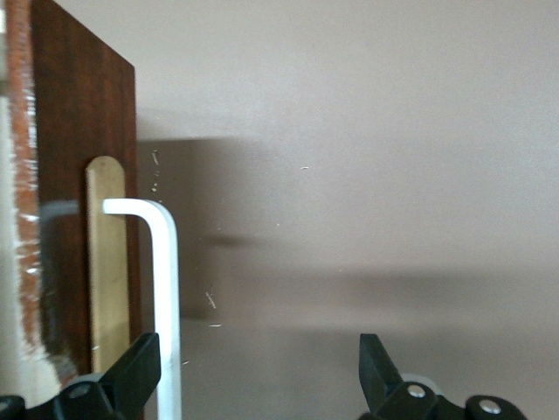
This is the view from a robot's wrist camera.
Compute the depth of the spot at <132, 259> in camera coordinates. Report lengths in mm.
Approx. 179 mm.
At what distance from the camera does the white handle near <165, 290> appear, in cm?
Approx. 16.1 cm.
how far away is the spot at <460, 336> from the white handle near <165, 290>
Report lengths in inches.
Approx. 10.2 in.
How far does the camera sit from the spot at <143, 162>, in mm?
Approx. 317 mm.
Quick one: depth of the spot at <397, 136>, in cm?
Approx. 29.1 cm.
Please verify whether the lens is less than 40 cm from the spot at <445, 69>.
Yes.
